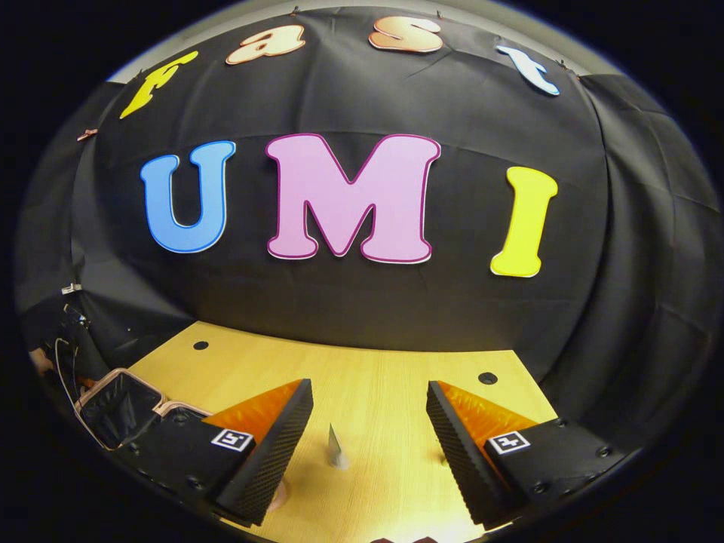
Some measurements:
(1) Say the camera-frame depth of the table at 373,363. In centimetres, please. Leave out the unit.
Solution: 61.7
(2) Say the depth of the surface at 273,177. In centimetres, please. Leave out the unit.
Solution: 46.4
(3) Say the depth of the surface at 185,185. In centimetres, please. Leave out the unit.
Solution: 46.0
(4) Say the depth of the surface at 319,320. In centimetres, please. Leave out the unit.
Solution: 62.3
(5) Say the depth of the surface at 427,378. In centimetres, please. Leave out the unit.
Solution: 54.6
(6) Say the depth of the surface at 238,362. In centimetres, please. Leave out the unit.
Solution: 56.9
